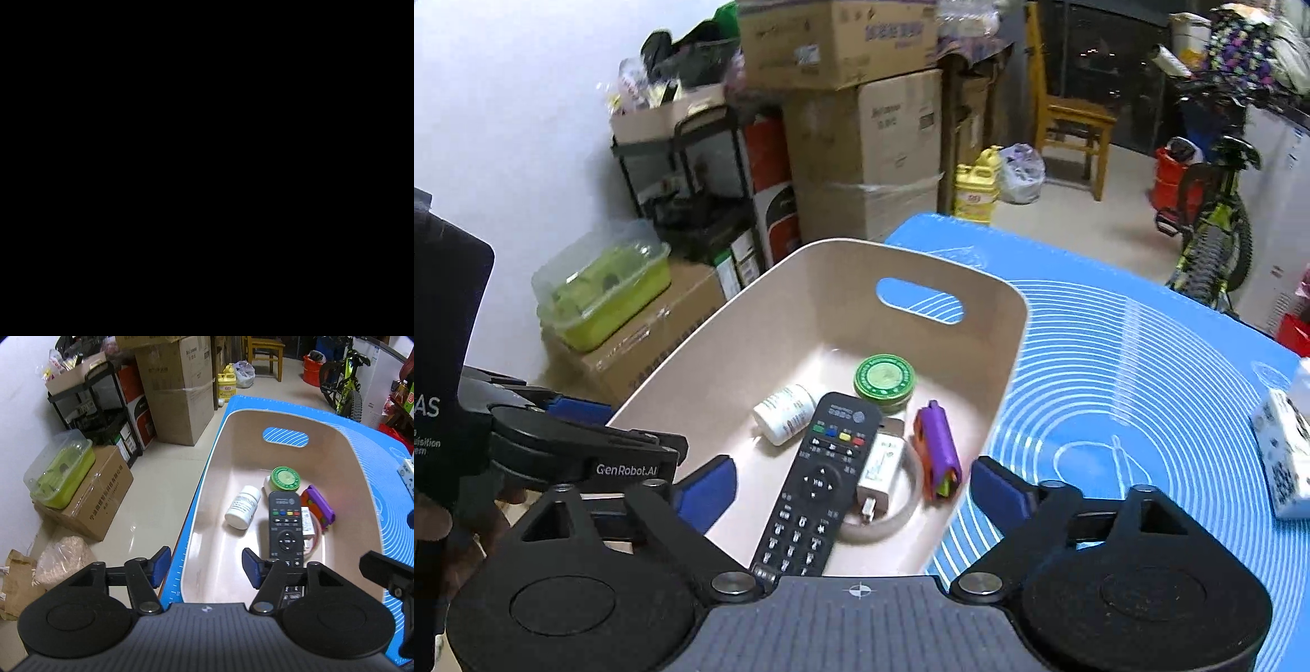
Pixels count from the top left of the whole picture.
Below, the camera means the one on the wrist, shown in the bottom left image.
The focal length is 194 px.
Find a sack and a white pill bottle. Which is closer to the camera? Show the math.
Sack: pixel (62, 562), depth ≈ 55.2 cm
White pill bottle: pixel (243, 506), depth ≈ 26.9 cm
Compare the depths: 26.9 < 55.2
Closer to the camera: white pill bottle
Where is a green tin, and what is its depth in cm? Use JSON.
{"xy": [285, 478], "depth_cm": 27.7}
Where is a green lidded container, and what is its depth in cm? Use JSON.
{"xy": [60, 472], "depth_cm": 60.1}
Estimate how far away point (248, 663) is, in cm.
3.5
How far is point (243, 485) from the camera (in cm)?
33.2
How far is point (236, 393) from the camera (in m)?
1.412
